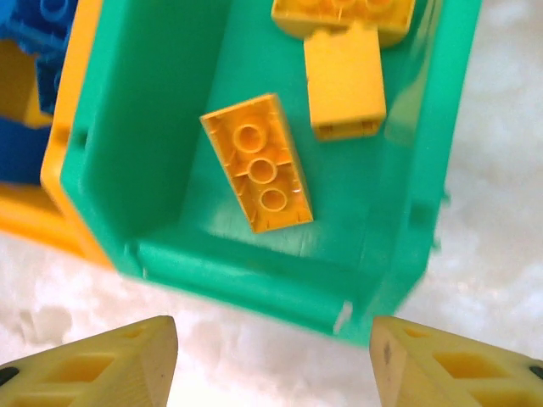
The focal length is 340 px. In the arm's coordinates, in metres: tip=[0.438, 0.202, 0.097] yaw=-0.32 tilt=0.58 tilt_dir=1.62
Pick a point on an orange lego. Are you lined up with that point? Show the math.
Orange lego: at (299, 17)
Going straight down, the gripper lands at: (296, 304)
Error right in the image ≈ 0.001 m
Error up in the image ≈ 0.129 m
Image right, in the arm's axes = (cos(yaw), sin(yaw)) = (cos(-0.32), sin(-0.32)) = (0.949, -0.315)
Image up, in the arm's axes = (-sin(yaw), cos(yaw)) = (0.315, 0.949)
Move = error right × image right + error up × image up = 0.001 × (0.949, -0.315) + 0.129 × (0.315, 0.949) = (0.042, 0.122) m
Target = tip + move = (0.438, 0.202) + (0.042, 0.122) = (0.480, 0.324) m
Distance to move = √(0.042² + 0.122²) = 0.129 m
Lined up (within 0.02 m)? 0.129 ≥ 0.02, so no
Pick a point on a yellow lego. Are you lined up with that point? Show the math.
Yellow lego: at (248, 131)
Going straight down, the gripper lands at: (296, 304)
Error right in the image ≈ -0.020 m
Error up in the image ≈ 0.071 m
Image right, in the arm's axes = (cos(yaw), sin(yaw)) = (cos(-0.32), sin(-0.32)) = (0.949, -0.315)
Image up, in the arm's axes = (-sin(yaw), cos(yaw)) = (0.315, 0.949)
Move = error right × image right + error up × image up = -0.020 × (0.949, -0.315) + 0.071 × (0.315, 0.949) = (0.003, 0.074) m
Target = tip + move = (0.438, 0.202) + (0.003, 0.074) = (0.441, 0.276) m
Distance to move = √(0.003² + 0.074²) = 0.074 m
Lined up (within 0.02 m)? 0.074 ≥ 0.02, so no
